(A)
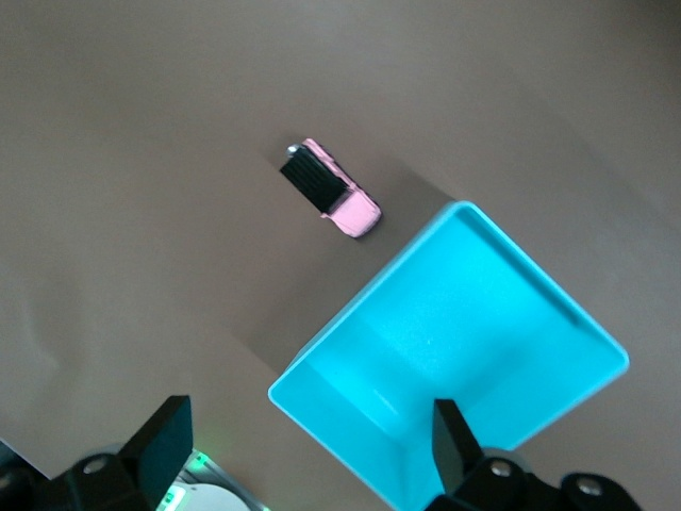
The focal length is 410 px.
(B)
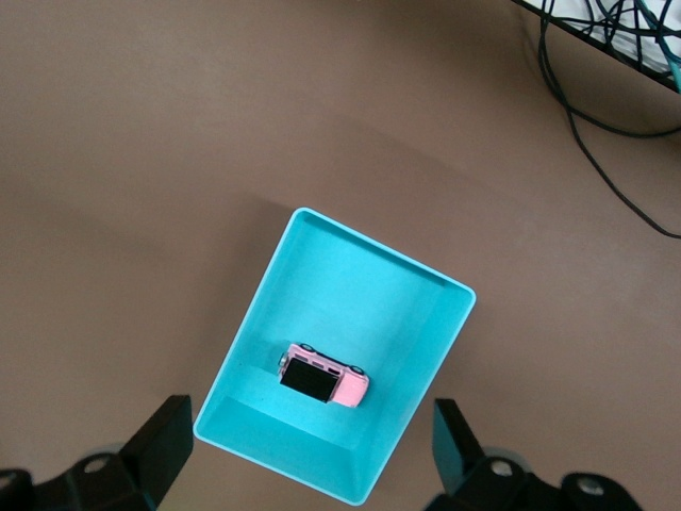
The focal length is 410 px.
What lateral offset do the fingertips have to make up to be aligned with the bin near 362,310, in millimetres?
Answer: right 41 mm
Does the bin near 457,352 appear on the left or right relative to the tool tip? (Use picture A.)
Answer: right
